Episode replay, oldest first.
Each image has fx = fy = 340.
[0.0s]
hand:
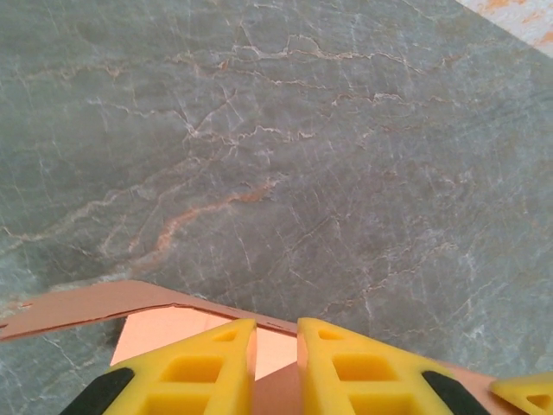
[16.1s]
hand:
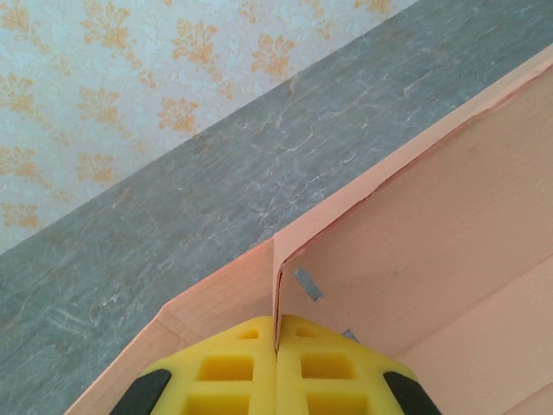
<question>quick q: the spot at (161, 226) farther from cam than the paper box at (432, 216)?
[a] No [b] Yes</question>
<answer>b</answer>
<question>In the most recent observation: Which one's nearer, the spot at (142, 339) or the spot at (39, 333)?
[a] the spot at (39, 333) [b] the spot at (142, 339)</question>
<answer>b</answer>
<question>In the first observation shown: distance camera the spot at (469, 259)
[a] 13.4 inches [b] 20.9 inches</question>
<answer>a</answer>
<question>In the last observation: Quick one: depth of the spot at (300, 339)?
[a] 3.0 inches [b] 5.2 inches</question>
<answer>a</answer>
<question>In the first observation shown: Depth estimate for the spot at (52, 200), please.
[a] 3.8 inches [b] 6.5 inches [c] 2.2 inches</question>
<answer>b</answer>
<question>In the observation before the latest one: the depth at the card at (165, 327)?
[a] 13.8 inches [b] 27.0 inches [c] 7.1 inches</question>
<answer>c</answer>
